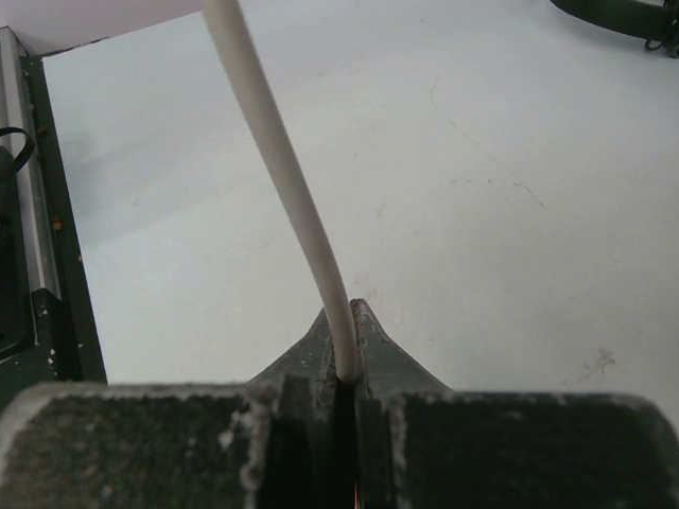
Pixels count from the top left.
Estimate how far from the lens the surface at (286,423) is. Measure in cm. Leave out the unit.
4.1
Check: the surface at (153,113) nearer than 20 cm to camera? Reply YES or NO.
NO.
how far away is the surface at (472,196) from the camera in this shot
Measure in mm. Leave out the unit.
332
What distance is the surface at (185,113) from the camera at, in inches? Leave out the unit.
15.9
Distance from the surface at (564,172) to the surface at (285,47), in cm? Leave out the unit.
28.6
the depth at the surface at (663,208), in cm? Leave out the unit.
31.5
